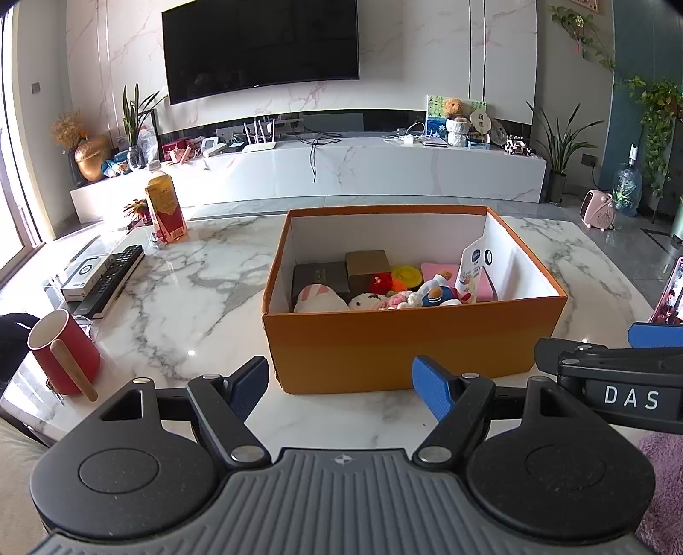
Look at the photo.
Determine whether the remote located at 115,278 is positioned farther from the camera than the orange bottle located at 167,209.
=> no
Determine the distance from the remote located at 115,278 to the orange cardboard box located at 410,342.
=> roughly 514mm
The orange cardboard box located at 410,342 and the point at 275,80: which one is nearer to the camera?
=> the orange cardboard box located at 410,342
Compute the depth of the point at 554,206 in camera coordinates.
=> roughly 1734mm
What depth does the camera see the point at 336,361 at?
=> roughly 291mm
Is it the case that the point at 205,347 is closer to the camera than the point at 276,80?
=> yes
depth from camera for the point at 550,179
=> roughly 1702mm
